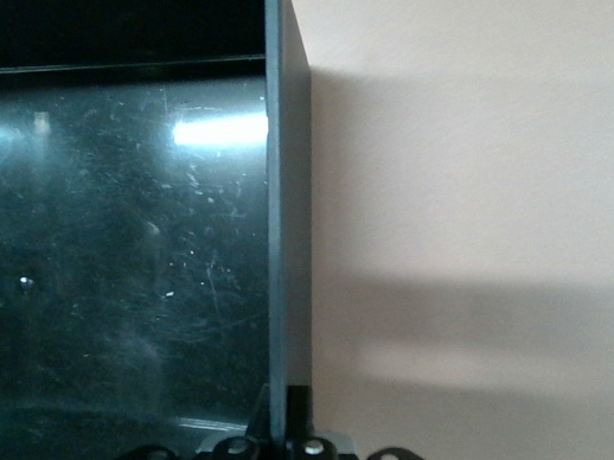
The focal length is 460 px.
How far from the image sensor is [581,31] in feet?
0.681

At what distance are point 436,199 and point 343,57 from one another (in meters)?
0.082

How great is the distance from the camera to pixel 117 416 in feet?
0.794

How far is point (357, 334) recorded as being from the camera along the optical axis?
0.741ft

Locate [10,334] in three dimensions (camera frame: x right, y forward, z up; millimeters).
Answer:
(-163, 252, -58)

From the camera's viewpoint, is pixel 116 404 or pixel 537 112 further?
pixel 116 404

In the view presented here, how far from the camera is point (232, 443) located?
11.7cm

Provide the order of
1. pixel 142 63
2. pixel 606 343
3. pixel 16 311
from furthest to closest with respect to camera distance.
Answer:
1. pixel 16 311
2. pixel 142 63
3. pixel 606 343

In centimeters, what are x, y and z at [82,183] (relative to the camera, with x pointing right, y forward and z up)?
(-11.6, 24.1, 2.4)

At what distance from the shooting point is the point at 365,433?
0.742 feet

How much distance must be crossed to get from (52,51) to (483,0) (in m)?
0.203

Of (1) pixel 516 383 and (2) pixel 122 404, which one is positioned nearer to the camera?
(1) pixel 516 383

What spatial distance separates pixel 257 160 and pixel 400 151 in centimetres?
6.9

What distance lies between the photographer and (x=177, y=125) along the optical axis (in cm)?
23.0

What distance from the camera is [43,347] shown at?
249 millimetres

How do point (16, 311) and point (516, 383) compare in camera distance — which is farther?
point (16, 311)

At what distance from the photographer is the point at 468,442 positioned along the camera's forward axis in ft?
0.717

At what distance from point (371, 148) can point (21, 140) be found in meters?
0.183

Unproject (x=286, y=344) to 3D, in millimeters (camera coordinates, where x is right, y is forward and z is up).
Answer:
(-6, 130, -33)

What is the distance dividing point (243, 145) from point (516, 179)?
13.0 centimetres

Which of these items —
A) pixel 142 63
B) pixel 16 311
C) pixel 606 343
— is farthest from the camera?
pixel 16 311

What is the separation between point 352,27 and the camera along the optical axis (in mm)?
223
